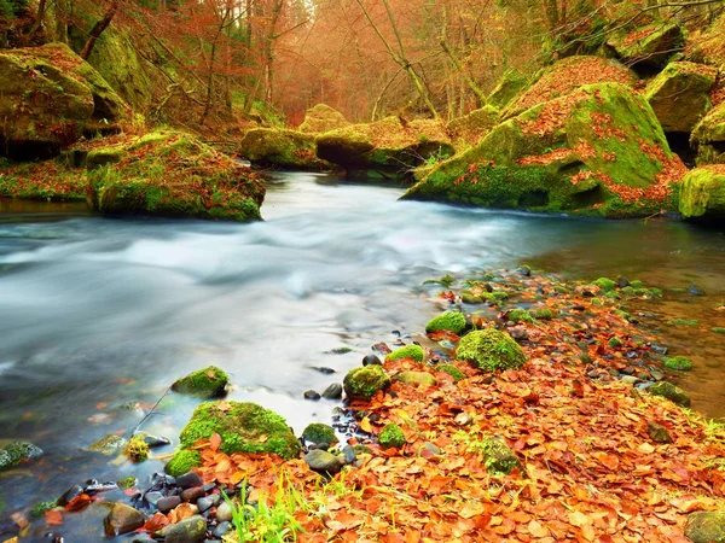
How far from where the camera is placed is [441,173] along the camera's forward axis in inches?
530

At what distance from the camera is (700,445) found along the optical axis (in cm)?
322

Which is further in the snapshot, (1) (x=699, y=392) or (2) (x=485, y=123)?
(2) (x=485, y=123)

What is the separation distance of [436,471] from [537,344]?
8.19 ft

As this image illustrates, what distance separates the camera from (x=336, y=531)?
235 cm

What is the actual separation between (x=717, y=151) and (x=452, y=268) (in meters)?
7.90

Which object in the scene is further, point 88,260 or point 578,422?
point 88,260

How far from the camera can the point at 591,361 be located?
4605 millimetres

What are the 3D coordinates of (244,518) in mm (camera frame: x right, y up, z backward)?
(-588, -1234, -2529)

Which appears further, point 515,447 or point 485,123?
point 485,123

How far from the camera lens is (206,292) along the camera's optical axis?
6902mm

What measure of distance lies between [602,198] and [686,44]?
622 centimetres

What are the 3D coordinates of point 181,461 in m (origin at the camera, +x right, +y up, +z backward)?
(-1.05, -1.10, -2.93)

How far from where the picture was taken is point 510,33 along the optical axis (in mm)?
20891

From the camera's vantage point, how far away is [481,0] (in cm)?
2127

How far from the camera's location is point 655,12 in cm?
1587

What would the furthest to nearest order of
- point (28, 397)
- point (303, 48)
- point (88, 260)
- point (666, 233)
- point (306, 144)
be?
point (303, 48) > point (306, 144) > point (666, 233) > point (88, 260) > point (28, 397)

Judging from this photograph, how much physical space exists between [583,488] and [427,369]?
169 centimetres

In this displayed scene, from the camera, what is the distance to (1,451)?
3029 mm

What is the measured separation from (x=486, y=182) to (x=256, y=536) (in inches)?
459

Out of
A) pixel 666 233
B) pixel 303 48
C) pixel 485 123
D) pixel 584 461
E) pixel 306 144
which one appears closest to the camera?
pixel 584 461

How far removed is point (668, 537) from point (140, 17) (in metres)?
18.5

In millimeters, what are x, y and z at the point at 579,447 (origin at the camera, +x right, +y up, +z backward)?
(1350, -1095, -3152)
